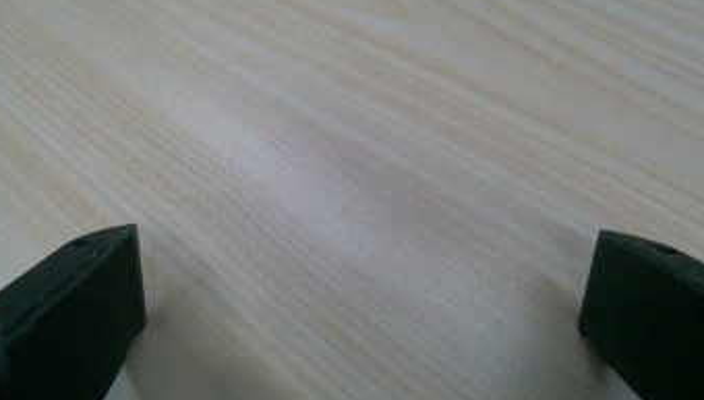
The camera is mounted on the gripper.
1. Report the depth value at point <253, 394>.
8.9cm
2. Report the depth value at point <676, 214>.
11.6cm
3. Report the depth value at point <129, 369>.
9.0cm
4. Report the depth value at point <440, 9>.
14.6cm
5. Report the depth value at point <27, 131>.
11.4cm
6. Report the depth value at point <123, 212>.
10.5cm
